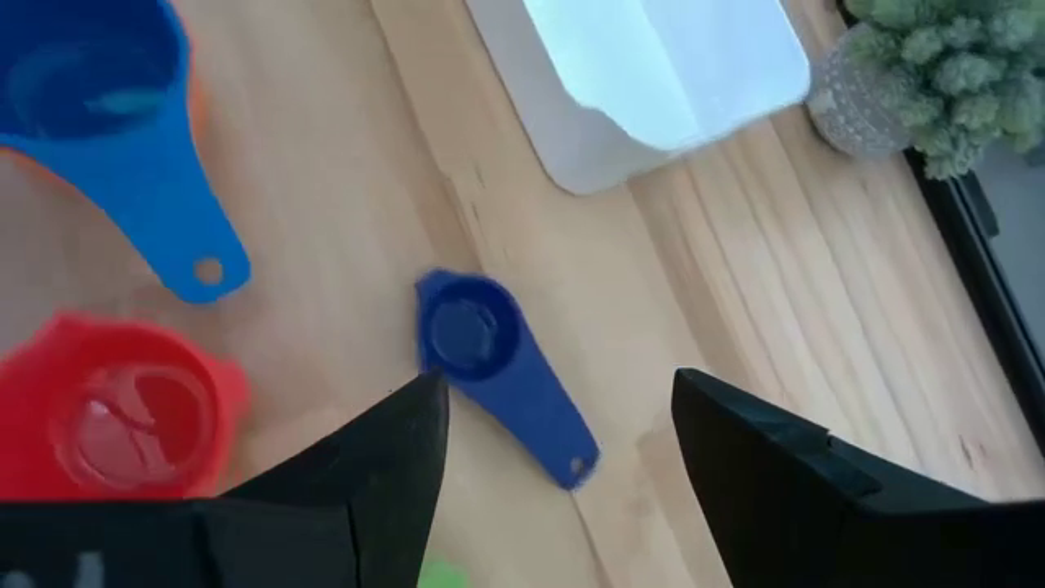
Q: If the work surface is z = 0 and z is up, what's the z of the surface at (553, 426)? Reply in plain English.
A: Measured up from the work surface, the surface at (553, 426) is at 1.7 cm.
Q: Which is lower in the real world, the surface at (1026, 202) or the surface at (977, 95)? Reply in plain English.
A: Of the surface at (1026, 202) and the surface at (977, 95), the surface at (1026, 202) is lower.
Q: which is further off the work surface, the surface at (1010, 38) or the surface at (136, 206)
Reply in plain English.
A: Of the surface at (1010, 38) and the surface at (136, 206), the surface at (1010, 38) is higher.
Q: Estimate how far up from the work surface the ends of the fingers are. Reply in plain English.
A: The fingertips are 17.2 cm off the work surface.
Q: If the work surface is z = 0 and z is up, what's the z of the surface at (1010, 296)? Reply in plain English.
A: The surface at (1010, 296) is 2.0 cm above the work surface.
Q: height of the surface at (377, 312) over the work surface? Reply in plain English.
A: Measured up from the work surface, the surface at (377, 312) is at 0.0 cm.
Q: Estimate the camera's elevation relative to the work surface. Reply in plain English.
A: The camera is 27.2 cm above the work surface.
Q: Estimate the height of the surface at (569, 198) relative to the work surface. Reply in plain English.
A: Relative to the work surface, the height of the surface at (569, 198) is 0.0 cm.
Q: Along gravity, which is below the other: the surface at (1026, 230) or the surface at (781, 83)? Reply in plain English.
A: Of the surface at (1026, 230) and the surface at (781, 83), the surface at (1026, 230) is lower.
